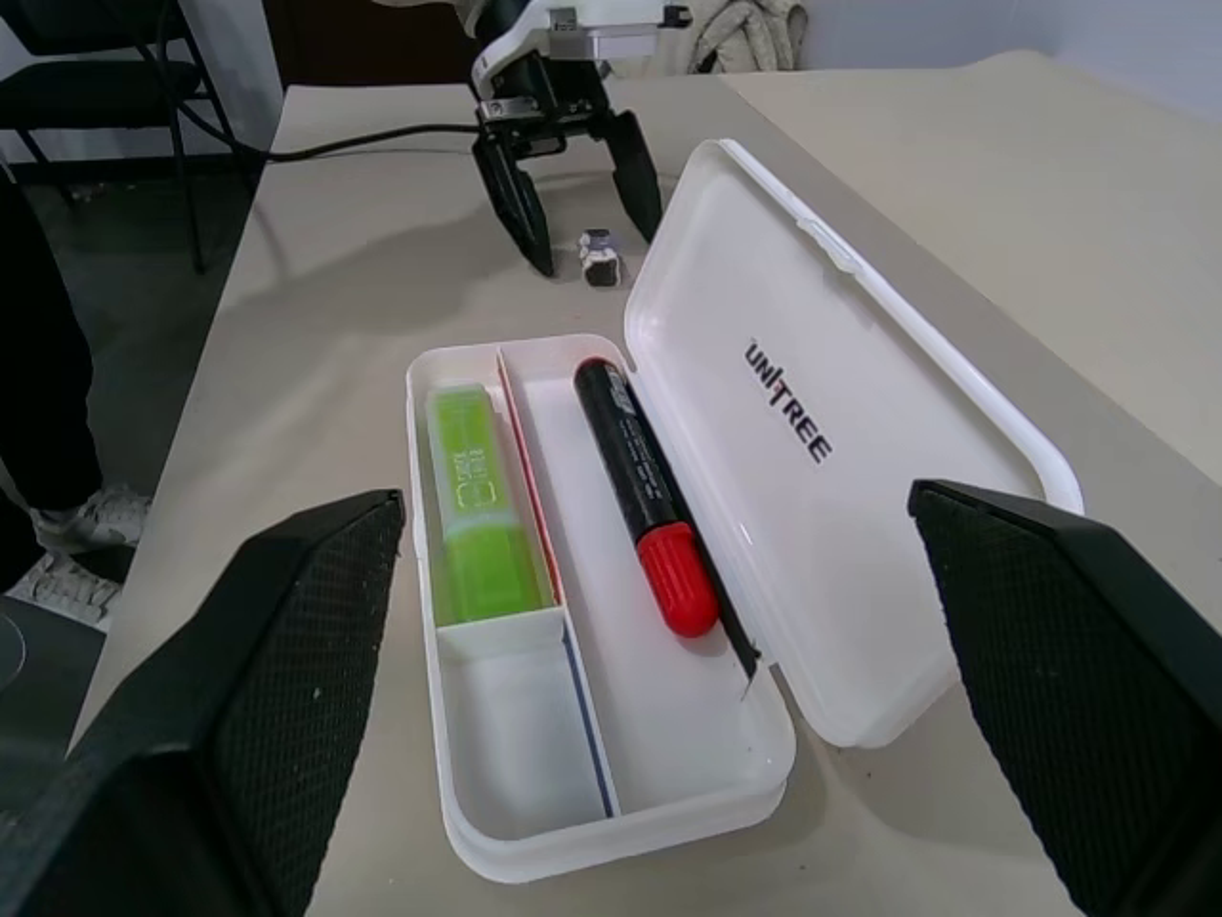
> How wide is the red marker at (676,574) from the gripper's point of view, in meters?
0.013 m
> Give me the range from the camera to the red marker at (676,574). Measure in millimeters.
179 mm
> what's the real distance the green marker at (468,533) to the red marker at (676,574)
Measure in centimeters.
5.1 cm
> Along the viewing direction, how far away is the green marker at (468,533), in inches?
7.2 in
